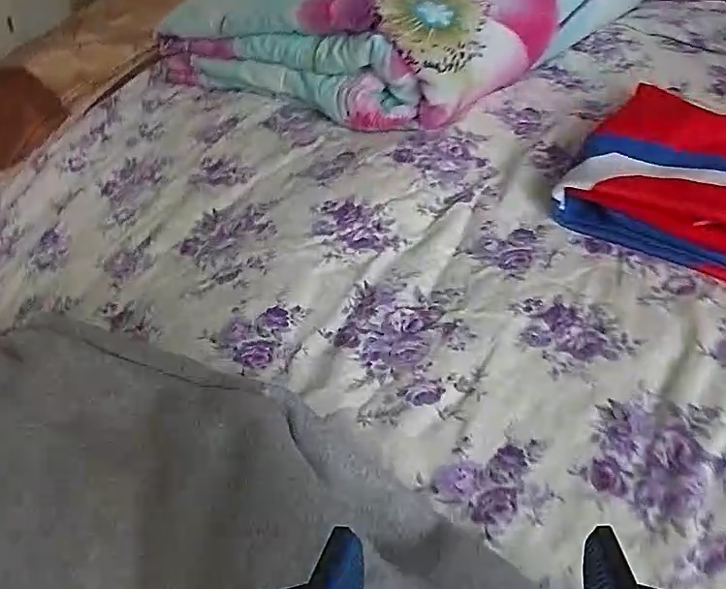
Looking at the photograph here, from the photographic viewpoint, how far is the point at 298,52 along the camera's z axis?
51.6 centimetres

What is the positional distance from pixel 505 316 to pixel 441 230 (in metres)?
0.086

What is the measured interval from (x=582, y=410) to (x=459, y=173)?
211mm

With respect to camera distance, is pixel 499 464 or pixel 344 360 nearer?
pixel 499 464

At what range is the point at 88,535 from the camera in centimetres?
24.5

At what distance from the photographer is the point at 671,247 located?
0.336m

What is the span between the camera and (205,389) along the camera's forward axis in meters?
0.295

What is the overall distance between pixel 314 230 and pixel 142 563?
232mm

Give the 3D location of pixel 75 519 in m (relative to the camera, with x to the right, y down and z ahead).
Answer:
(-0.143, 0.099, 0.249)

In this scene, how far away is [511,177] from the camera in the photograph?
0.410m

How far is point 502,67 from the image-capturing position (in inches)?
18.32

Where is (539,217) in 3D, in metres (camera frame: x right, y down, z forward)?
(0.115, -0.053, 0.385)

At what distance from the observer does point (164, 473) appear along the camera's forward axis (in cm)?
26.5

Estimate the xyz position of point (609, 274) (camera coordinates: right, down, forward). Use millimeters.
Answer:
(145, -15, 336)

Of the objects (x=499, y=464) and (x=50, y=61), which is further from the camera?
(x=50, y=61)

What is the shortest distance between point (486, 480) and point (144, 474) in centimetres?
16.3

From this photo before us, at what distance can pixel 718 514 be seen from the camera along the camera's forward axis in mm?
215

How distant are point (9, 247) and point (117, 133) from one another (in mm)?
174

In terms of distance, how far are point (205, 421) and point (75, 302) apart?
0.654 feet

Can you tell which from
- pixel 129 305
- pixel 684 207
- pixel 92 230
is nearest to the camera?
pixel 684 207

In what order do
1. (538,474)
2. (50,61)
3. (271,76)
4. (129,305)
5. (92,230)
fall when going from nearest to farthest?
1. (538,474)
2. (129,305)
3. (92,230)
4. (271,76)
5. (50,61)

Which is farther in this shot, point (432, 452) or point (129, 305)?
point (129, 305)

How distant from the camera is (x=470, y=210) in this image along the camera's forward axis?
397 mm
